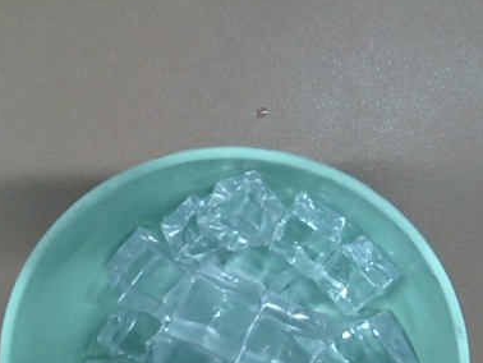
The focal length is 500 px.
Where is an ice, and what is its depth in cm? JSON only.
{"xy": [355, 275], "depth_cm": 16.1}
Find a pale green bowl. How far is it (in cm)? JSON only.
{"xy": [60, 302], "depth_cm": 15.3}
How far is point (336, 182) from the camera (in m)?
0.13
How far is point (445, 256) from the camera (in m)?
0.19
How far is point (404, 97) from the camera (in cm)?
18.1
